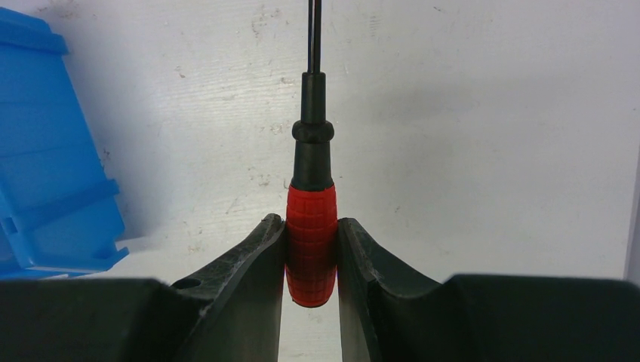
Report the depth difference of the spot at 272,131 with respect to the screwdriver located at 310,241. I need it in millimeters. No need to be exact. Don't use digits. one hundred seventy-seven millimetres
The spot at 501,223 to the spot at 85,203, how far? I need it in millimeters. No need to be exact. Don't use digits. three hundred eighty-three millimetres
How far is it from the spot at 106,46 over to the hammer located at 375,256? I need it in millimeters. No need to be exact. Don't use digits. not found
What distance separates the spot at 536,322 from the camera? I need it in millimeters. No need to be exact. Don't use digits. thirty-one millimetres
